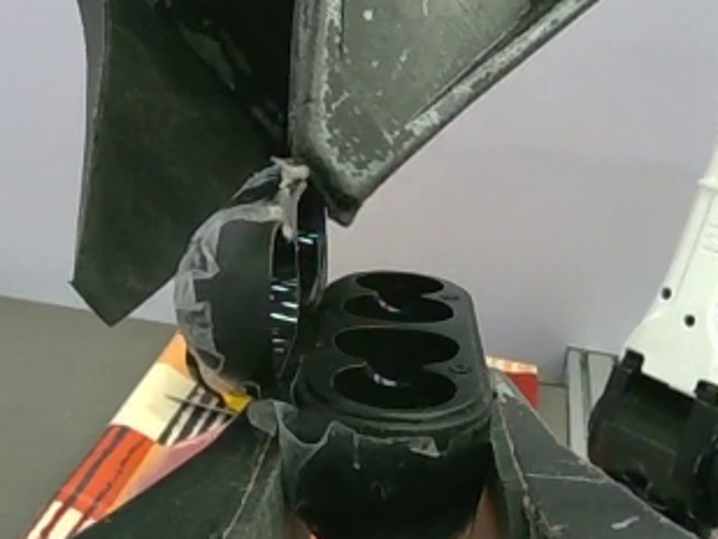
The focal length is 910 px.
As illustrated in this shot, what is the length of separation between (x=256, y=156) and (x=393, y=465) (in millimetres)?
144

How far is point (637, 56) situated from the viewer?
0.76 m

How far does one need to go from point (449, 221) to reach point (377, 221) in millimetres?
67

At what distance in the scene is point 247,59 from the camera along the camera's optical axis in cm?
23.5

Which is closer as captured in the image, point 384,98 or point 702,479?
point 384,98

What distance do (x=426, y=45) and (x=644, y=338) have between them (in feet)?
1.33

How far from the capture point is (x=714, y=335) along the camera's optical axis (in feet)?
1.59

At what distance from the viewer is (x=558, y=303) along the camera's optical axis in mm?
850

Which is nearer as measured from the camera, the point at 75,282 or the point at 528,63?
the point at 75,282

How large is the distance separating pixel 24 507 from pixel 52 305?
0.31 metres

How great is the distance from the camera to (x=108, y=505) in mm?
591

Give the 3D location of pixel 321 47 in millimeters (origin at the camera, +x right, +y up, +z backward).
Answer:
(-5, 31, -127)

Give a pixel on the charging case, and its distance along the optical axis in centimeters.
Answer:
(393, 377), 11.4 centimeters

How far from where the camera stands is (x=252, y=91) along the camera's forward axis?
9.24 inches

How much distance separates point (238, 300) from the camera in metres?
0.10

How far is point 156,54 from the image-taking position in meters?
0.22

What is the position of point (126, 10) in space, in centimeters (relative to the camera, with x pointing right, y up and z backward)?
(-5.5, 6.2, -21.7)

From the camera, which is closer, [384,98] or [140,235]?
[384,98]
